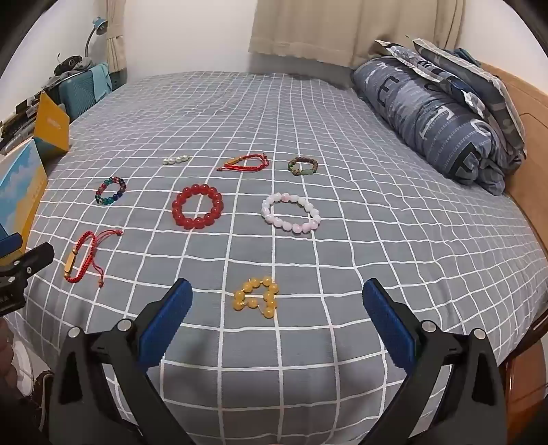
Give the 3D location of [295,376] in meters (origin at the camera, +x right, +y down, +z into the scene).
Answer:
(0.012, 0.124, 0.138)

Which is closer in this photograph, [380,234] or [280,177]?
[380,234]

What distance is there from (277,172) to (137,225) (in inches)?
9.03

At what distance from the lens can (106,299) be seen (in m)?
0.153

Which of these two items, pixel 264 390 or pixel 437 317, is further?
pixel 437 317

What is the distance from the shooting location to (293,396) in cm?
12.6

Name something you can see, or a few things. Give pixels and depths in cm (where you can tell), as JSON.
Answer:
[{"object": "pale pink bead bracelet", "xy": [291, 212]}, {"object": "yellow bead bracelet", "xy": [259, 297]}, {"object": "red bead bracelet", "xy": [198, 205]}, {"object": "rolled blue patterned quilt", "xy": [435, 113], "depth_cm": 45.0}, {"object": "brown-and-green bracelet", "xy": [303, 167]}]

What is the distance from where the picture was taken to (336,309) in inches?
7.42

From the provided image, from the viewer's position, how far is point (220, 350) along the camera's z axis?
14.6cm

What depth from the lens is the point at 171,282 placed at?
18.4cm

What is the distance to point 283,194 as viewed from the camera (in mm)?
290

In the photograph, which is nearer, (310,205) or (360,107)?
(310,205)

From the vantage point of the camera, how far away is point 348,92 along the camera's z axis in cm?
93.2

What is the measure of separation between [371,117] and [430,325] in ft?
3.117

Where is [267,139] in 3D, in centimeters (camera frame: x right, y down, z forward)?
(-2.8, -18.9, 44.8)

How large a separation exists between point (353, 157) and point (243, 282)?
37.7 centimetres

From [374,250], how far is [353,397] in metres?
0.180

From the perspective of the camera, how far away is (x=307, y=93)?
0.831 metres
